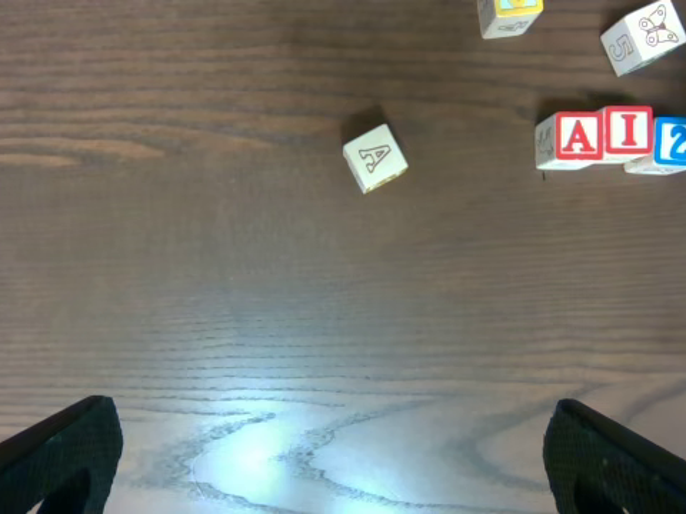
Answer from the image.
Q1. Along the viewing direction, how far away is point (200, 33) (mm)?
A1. 313 mm

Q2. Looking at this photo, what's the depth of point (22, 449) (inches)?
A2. 3 in

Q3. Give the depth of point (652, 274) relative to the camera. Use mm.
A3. 319 mm

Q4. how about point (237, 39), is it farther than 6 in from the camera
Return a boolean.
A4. true

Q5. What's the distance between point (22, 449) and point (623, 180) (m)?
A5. 0.36 m

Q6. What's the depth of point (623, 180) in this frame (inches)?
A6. 13 in

